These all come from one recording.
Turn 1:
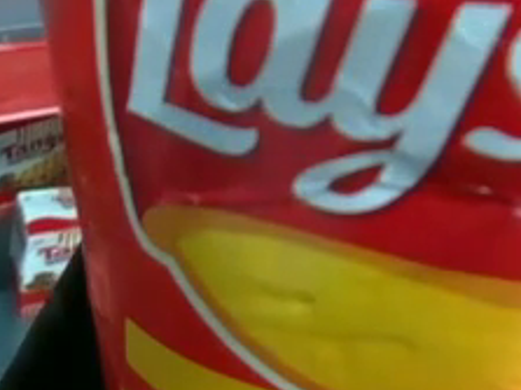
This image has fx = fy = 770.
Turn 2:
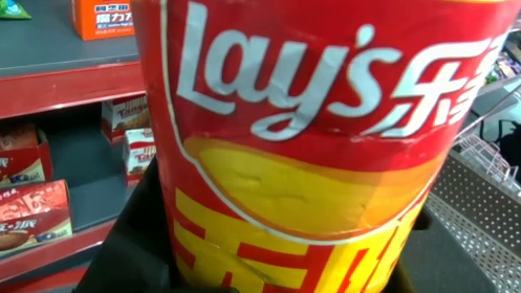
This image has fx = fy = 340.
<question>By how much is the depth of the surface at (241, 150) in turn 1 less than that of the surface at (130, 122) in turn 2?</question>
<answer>686 mm</answer>
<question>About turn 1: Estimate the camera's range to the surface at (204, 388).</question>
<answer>~63 mm</answer>
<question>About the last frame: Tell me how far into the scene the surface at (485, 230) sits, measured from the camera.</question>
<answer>~585 mm</answer>
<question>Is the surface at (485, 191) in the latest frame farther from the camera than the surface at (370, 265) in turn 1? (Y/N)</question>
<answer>Y</answer>
